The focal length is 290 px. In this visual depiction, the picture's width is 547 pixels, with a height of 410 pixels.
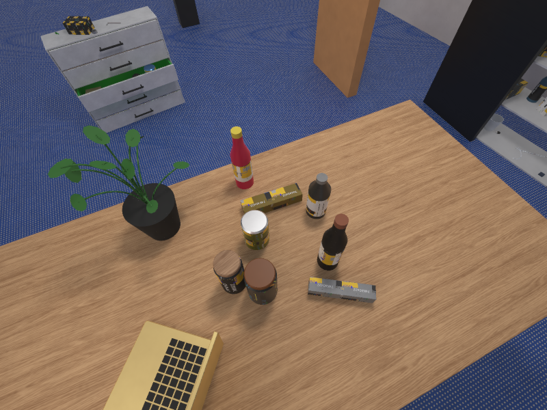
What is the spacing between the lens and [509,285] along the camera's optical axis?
778 millimetres

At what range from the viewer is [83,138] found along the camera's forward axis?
208.6 centimetres

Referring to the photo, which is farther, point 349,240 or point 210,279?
point 349,240

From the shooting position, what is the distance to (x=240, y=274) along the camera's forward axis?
0.70 m

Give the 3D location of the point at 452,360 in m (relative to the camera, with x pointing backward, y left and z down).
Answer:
(-0.686, -0.421, 0.365)

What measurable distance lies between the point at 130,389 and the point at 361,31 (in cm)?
211.7

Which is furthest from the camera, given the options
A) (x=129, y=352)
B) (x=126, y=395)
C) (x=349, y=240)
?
(x=349, y=240)

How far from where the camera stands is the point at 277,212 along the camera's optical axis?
0.92 m

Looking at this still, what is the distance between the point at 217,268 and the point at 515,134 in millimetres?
2315

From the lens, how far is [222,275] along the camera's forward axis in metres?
0.67

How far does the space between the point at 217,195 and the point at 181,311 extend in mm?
371

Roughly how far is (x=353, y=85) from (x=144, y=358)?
2.14 meters

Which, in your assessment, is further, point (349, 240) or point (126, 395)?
point (349, 240)

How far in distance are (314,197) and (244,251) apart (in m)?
0.25

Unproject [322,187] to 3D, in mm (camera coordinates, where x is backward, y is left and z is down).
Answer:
(-790, -132, -47)

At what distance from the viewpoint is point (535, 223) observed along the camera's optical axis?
0.88 metres

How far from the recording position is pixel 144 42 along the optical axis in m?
1.81

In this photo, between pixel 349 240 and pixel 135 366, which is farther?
pixel 349 240

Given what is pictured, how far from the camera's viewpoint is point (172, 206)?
78.7cm

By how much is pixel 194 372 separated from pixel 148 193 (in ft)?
1.54

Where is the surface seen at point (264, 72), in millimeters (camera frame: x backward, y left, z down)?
(-2466, 72, -1115)

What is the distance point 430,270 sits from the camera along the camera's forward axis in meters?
0.81

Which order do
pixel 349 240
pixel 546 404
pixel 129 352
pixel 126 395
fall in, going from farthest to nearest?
pixel 546 404 → pixel 349 240 → pixel 129 352 → pixel 126 395
